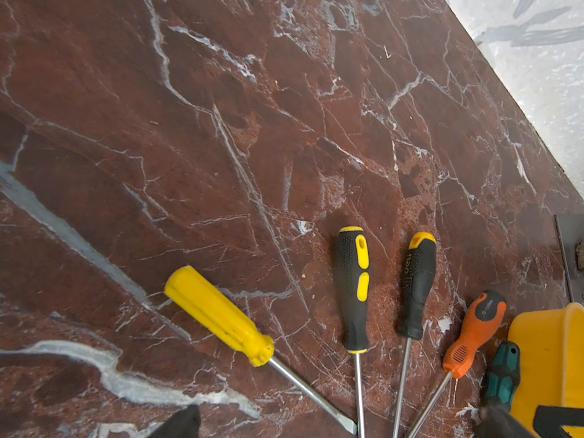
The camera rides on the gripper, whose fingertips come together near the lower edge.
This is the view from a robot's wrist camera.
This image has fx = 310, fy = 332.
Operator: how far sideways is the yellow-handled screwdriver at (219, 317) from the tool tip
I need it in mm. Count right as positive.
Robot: -62
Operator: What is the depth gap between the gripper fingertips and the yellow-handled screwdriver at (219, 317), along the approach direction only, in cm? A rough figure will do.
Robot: 7
